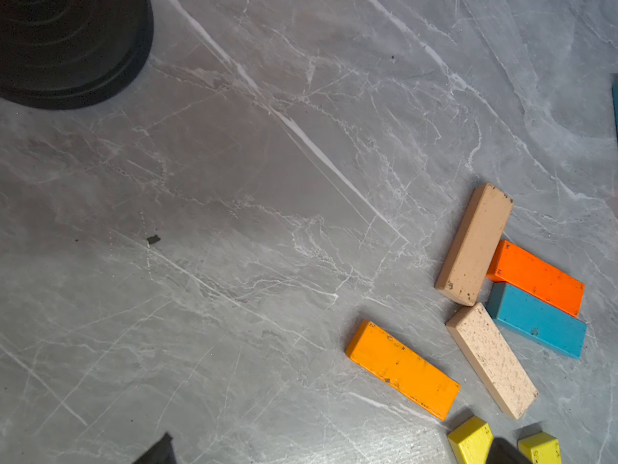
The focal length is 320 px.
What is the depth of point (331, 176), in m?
0.232
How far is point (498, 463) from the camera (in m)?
0.091
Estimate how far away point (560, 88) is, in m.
0.292
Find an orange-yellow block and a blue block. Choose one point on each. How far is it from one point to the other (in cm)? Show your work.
Orange-yellow block: pixel (396, 365), depth ≈ 22.3 cm
Blue block: pixel (519, 311), depth ≈ 25.2 cm
Offset across the image ≈ 10.8 cm
Depth offset = 25.2 − 22.3 = 2.9 cm
Distance = √(offset across the image² + depth offset²) = √(10.8² + 2.9²) = 11.2 cm
